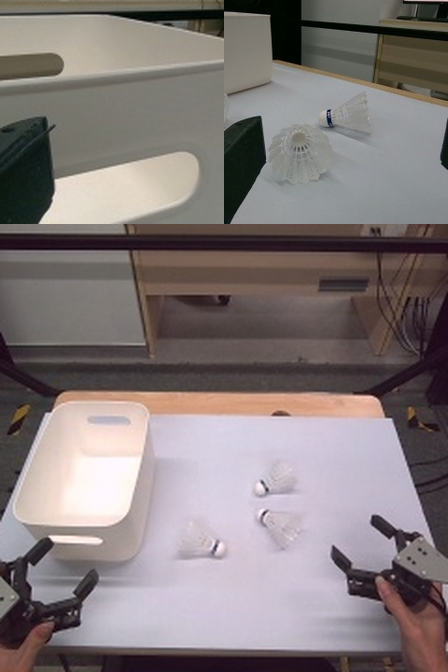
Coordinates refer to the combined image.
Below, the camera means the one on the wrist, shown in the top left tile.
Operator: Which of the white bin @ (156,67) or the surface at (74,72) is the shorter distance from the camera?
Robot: The white bin @ (156,67)
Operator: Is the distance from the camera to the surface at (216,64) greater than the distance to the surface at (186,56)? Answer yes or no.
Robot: No
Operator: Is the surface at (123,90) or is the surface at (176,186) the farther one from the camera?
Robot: The surface at (176,186)
